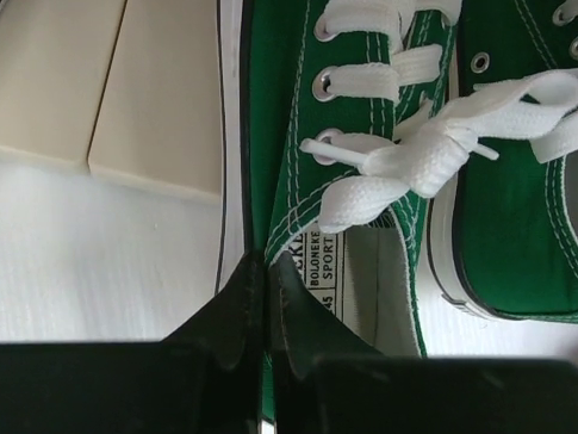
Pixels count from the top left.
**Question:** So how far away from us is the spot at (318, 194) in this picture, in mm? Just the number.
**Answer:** 120

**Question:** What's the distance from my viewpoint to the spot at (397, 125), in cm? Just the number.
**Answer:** 12.4

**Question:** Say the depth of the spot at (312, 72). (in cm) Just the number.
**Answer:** 12.7

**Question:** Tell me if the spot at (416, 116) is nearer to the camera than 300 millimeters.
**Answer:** yep

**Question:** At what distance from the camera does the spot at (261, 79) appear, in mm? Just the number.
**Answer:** 138

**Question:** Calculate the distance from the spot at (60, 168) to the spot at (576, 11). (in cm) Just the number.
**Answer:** 19.0

